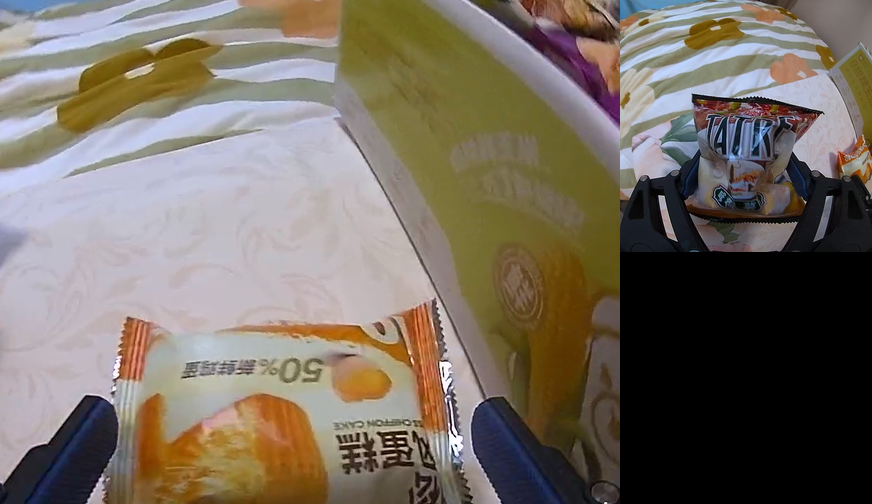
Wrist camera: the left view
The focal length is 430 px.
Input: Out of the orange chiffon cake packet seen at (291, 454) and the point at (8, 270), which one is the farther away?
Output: the point at (8, 270)
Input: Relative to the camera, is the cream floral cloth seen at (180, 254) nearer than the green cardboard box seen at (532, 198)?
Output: no
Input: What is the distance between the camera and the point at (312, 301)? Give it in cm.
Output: 18.6 cm
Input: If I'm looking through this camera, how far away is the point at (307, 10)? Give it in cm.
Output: 75.3 cm
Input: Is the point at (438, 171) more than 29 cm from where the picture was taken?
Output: no
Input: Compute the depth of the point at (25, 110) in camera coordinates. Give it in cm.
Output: 57.4 cm
